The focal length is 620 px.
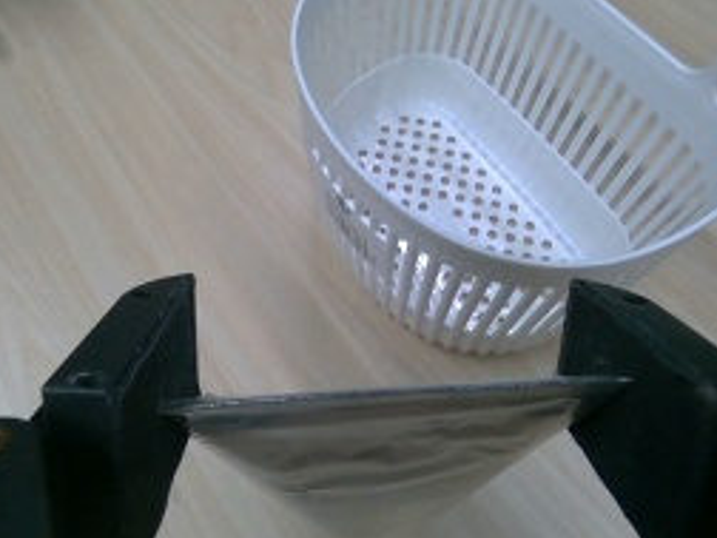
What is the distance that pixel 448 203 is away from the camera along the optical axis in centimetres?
30.1

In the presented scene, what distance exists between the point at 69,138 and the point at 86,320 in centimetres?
10.6

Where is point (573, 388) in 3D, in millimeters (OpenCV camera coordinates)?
(27, 15, 80)

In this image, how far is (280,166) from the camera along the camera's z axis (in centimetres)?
31.1

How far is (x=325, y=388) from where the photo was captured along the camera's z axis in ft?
0.862

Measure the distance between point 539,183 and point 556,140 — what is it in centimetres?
2.4

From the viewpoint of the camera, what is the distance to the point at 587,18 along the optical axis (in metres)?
0.231

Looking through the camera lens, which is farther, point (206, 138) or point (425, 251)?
point (206, 138)

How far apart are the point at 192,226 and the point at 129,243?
31mm

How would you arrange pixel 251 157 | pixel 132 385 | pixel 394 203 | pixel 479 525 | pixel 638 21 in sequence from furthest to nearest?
1. pixel 638 21
2. pixel 251 157
3. pixel 479 525
4. pixel 394 203
5. pixel 132 385

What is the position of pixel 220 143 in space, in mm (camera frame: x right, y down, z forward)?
(-72, -65, 316)

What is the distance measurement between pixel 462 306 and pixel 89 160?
0.676 ft

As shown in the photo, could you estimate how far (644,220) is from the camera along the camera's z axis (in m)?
0.250

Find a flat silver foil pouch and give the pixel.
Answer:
[385,448]

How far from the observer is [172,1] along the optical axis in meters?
0.359

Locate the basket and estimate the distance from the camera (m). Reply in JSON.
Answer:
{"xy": [527, 143], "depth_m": 0.291}

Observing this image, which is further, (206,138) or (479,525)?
(206,138)

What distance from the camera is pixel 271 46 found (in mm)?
346

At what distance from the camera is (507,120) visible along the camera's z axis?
0.297m
